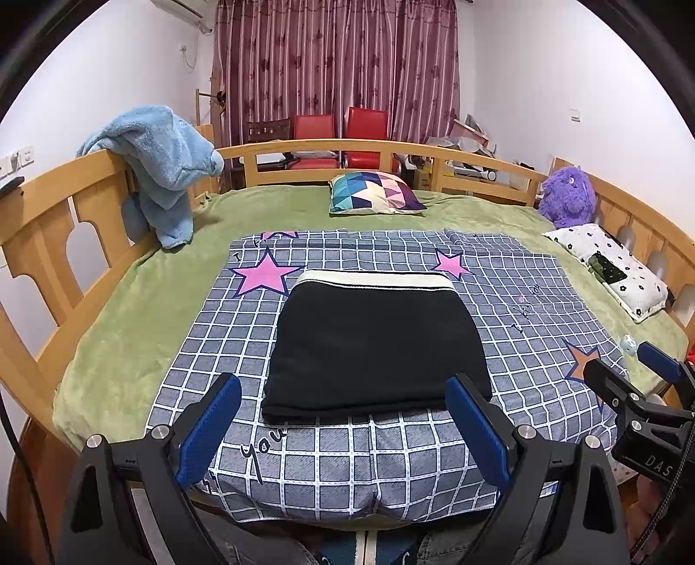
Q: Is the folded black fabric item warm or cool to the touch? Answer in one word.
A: Unknown
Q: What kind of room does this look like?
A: It looks like a bedroom.
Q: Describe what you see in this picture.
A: A folded black item with a cream band along one edge lies on a grey checked cloth with stars, on a bed with a green cover and wooden rails. A light blue fluffy cloth hangs over the left rail, while a multicoloured pillow, a spotted pillow and a purple plush item sit around the edges. Black gripper arms with blue pads reach in from the front, and red chairs and a patterned curtain are in the background.
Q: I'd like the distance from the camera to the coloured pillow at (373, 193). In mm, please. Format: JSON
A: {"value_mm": 954}
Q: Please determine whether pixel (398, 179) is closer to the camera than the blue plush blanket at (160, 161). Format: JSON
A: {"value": false}
